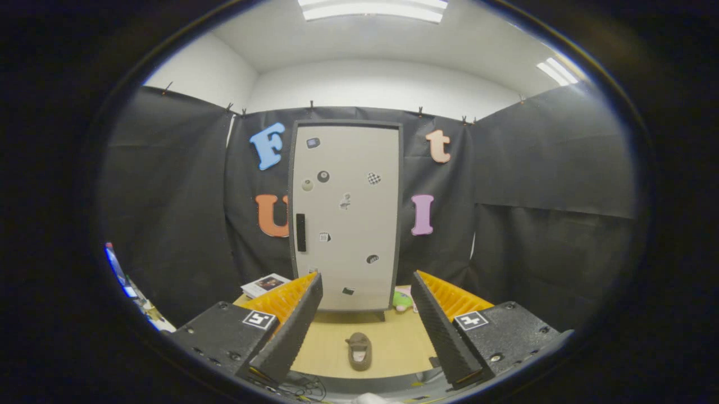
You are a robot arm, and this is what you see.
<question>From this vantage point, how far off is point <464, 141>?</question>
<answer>Roughly 120.3cm.</answer>
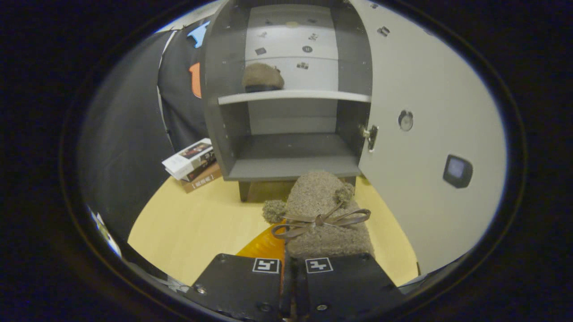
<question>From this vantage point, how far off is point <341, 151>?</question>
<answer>Roughly 42.8cm.</answer>
